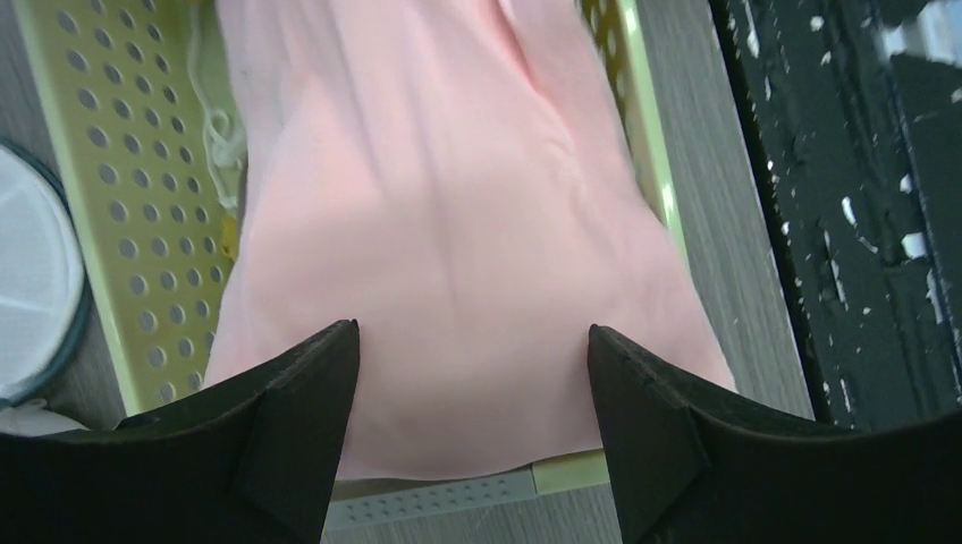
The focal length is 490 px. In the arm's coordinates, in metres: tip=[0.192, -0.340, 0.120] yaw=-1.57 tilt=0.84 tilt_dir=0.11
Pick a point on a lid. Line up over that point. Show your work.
Lid: pixel (41, 265)
Going straight down, the gripper lands at: (473, 332)
Error right in the picture ≈ -0.240 m
Error up in the picture ≈ 0.019 m
Picture right, in the arm's axes = (cos(yaw), sin(yaw)) = (cos(-1.57), sin(-1.57)) = (0.001, -1.000)
Picture up, in the arm's axes = (-sin(yaw), cos(yaw)) = (1.000, 0.001)
Move = error right × picture right + error up × picture up = -0.240 × (0.001, -1.000) + 0.019 × (1.000, 0.001) = (0.019, 0.240) m
New position = tip + move = (0.192, -0.340) + (0.019, 0.240) = (0.211, -0.100) m
Distance to move = √(0.019² + 0.240²) = 0.241 m
Lined up before moving (within 0.02 m)? 0.241 ≥ 0.02, so no
